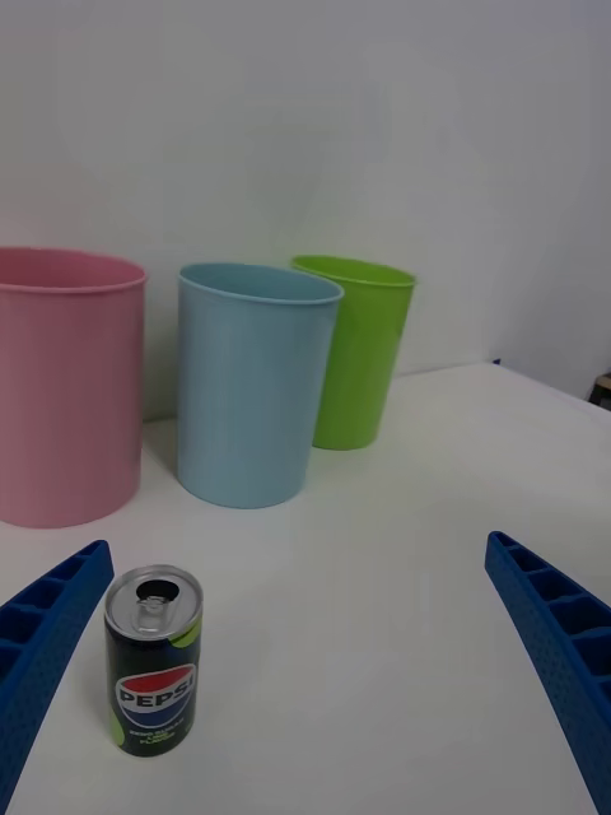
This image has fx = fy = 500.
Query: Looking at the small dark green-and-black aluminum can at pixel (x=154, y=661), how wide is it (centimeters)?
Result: 4.9 centimeters
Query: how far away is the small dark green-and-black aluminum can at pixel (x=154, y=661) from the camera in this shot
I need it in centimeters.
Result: 25.7 centimeters
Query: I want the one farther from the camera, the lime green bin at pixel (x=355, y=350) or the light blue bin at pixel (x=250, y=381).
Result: the lime green bin
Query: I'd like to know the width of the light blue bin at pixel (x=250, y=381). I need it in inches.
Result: 5.6 inches
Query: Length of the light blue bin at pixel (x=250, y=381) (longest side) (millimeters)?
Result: 268 millimeters
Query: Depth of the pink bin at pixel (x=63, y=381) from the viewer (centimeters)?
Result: 40.2 centimeters
